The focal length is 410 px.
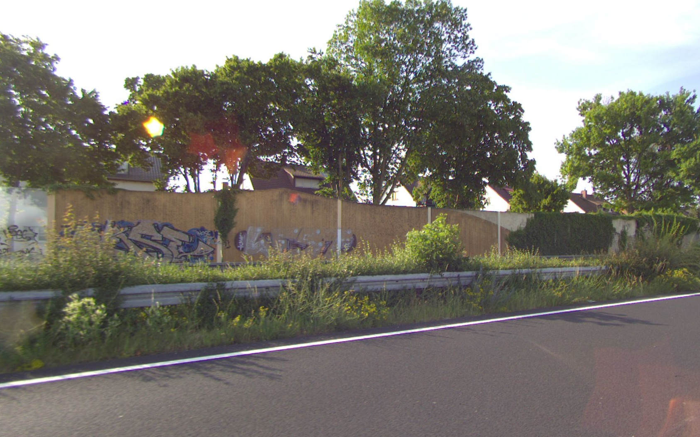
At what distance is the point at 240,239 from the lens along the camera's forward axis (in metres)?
18.8

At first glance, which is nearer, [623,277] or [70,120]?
[623,277]

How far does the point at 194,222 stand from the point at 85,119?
7.55m

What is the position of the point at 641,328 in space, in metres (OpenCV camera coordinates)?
(4.64, 1.68, 6.37)

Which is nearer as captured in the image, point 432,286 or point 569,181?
point 432,286

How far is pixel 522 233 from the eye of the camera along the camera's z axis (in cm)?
2832

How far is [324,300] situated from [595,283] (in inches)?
291

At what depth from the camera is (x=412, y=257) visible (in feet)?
27.6

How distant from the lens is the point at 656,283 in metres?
11.5

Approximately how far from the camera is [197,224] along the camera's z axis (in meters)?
17.9

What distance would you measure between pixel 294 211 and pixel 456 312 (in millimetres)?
13466

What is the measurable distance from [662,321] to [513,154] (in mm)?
27182

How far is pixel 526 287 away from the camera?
967 cm

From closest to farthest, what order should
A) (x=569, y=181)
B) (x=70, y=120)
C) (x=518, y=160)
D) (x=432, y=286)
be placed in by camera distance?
(x=432, y=286) → (x=70, y=120) → (x=518, y=160) → (x=569, y=181)

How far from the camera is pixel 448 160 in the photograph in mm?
30691

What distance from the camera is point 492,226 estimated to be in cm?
2698

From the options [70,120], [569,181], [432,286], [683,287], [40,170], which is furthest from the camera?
[569,181]

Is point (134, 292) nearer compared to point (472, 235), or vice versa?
point (134, 292)

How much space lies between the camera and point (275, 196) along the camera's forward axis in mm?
19650

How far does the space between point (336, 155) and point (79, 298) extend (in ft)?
69.5

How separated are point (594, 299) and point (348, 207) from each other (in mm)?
13914

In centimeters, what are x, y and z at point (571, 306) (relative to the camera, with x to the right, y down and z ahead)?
(449, 171, 815)

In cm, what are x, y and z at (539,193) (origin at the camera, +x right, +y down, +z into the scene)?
(1409, -178, 3023)
